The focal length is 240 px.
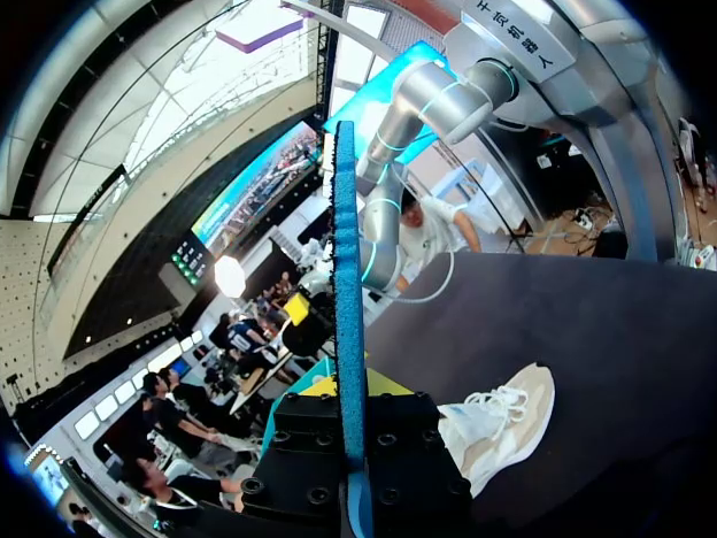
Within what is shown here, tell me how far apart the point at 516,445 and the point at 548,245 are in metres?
1.924

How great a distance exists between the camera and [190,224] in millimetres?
5394

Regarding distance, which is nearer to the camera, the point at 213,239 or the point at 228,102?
the point at 228,102

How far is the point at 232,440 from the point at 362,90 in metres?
3.164

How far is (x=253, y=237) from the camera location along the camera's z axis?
6.267 m

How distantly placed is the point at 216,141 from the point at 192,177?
0.991 metres

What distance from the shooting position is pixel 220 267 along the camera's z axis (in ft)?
16.091

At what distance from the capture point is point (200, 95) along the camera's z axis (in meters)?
3.031

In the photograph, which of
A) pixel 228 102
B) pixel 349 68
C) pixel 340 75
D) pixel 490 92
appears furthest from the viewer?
pixel 228 102

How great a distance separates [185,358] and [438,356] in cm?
759.9

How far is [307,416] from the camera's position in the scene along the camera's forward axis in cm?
6.9

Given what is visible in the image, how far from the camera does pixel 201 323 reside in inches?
231.13

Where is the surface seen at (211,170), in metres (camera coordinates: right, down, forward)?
(-3.474, -2.373, 4.697)

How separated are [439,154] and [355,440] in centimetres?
414.6

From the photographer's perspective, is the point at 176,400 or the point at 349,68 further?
the point at 349,68

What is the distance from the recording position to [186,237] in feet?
18.057

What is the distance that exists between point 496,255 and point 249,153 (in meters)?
6.339

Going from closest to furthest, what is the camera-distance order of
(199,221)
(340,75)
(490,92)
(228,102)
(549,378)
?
(549,378)
(490,92)
(340,75)
(228,102)
(199,221)

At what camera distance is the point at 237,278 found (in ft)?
16.596

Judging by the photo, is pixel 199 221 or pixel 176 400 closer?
pixel 176 400

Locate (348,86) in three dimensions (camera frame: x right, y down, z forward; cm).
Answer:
(-15.3, -302.6, 320.7)

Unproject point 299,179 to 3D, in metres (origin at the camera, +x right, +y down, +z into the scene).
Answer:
(-1.662, -2.524, 6.418)

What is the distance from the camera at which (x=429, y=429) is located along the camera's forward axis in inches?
2.66
